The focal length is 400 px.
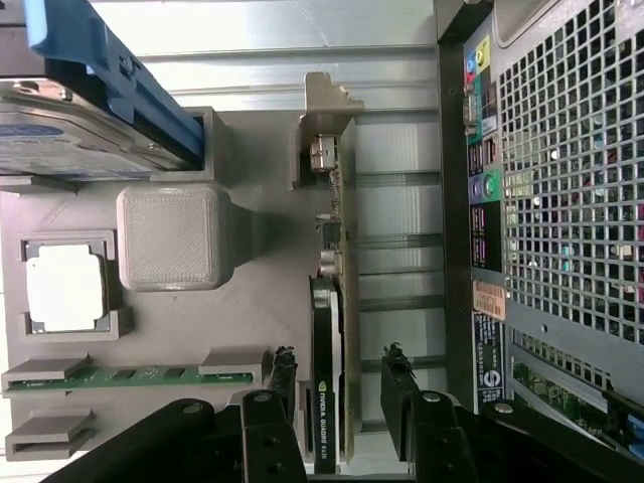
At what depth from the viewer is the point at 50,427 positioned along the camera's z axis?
22.9 cm

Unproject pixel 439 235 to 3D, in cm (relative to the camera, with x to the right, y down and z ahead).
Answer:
(7.6, -0.7, 25.4)

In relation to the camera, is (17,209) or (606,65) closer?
(606,65)

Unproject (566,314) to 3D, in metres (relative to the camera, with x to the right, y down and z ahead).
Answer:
(0.096, 0.027, 0.154)

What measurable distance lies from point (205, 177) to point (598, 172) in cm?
17.0

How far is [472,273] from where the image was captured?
0.23 m

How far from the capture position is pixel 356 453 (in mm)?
257

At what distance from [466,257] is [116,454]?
20.7cm

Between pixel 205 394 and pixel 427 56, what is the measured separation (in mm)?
253

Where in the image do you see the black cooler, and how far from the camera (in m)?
(324, 382), 0.174 m

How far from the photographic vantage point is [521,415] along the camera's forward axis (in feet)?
0.32

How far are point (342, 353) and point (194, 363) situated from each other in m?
0.12

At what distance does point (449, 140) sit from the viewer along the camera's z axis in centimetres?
23.5

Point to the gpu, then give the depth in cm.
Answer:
[346, 262], 17.3 cm

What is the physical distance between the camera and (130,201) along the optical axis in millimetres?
104

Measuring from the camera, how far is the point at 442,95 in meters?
0.23

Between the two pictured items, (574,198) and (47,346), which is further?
(47,346)

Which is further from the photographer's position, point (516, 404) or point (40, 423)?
point (40, 423)

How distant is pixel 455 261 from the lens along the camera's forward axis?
23.9 centimetres
